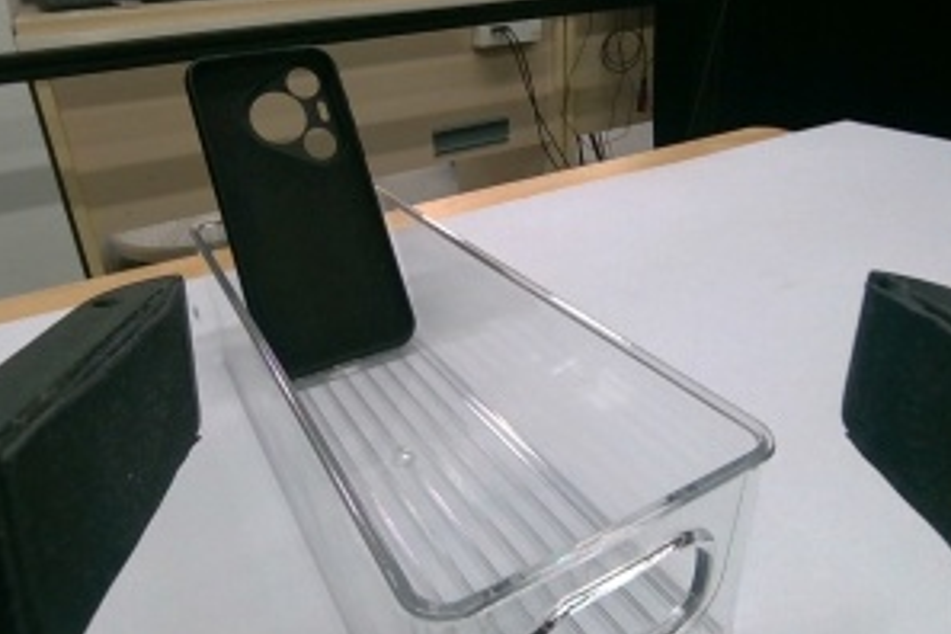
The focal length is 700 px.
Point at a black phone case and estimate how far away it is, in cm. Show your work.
Location: (325, 299)
Opposite edges: (251, 55), (346, 361)
Size in the image = sqrt((346 - 251)^2 + (361 - 55)^2) = 320 px
Actual size ≈ 16.4 cm
Depth = focal length * actual size / size in the image = 700 * 16.4 / 320 = 35.9 cm
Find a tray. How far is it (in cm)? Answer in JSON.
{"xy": [513, 469], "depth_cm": 27.1}
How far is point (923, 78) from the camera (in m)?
1.241
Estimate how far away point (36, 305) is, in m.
0.475
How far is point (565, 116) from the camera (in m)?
1.813
